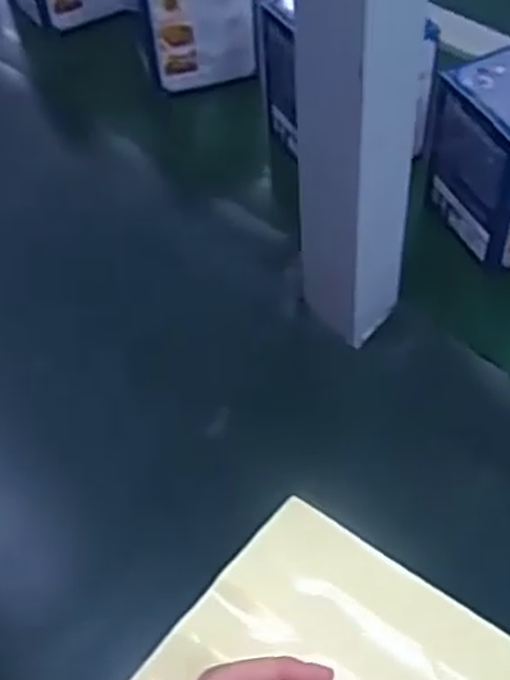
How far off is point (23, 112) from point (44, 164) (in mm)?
43

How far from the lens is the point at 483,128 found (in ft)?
1.511

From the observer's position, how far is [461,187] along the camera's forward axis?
500mm

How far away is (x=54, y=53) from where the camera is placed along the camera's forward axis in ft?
2.331

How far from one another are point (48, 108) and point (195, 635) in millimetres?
507

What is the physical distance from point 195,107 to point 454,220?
0.855ft

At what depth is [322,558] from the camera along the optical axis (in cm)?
38.1

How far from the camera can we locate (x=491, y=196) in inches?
18.63

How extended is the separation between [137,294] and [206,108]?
0.171 meters

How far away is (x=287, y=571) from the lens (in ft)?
1.234

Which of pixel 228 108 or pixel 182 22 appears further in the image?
pixel 228 108

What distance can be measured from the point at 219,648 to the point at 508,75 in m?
0.346

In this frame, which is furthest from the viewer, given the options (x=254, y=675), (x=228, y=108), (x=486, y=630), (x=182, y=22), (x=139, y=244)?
(x=139, y=244)

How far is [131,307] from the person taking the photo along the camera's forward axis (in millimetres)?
750

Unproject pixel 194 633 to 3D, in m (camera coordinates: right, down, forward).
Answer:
(-0.028, 0.132, 0.359)

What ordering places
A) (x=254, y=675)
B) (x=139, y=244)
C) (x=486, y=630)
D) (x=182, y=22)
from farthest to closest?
(x=139, y=244)
(x=182, y=22)
(x=486, y=630)
(x=254, y=675)

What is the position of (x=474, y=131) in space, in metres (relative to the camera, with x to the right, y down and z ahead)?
(0.125, -0.117, 0.470)

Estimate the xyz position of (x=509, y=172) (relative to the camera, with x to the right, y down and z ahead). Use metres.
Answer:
(0.140, -0.091, 0.450)

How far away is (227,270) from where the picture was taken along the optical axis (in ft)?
2.366

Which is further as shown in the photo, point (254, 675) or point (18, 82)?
point (18, 82)

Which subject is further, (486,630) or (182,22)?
(182,22)

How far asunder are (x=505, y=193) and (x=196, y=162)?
31.1 cm

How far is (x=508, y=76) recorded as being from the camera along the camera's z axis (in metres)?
0.467
